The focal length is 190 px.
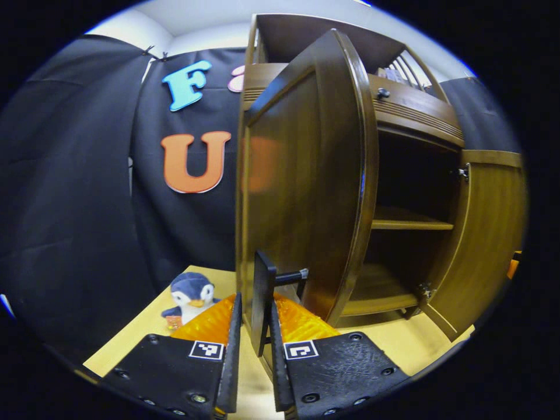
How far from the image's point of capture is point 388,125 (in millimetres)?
298

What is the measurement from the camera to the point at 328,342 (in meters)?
0.06

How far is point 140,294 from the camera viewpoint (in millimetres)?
651

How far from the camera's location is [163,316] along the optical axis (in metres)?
0.33

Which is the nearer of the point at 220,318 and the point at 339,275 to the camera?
the point at 220,318

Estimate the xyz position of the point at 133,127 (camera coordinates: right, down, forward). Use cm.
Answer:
(-66.9, -45.1, 59.1)

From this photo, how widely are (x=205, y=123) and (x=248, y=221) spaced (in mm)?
682

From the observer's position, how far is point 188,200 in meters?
0.79

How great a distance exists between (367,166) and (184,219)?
0.87 metres

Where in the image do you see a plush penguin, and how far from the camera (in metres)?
(189, 295), 0.331 metres

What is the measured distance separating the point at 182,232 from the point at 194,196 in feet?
0.71

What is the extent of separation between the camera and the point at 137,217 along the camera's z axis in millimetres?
711

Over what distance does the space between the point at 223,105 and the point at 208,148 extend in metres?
0.26

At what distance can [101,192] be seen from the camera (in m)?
0.47

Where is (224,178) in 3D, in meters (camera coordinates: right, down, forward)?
(-0.244, -0.158, 0.787)

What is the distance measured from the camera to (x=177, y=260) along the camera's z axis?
86.3cm

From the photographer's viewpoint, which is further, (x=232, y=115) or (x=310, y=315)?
(x=232, y=115)

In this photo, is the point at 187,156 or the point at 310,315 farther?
the point at 187,156
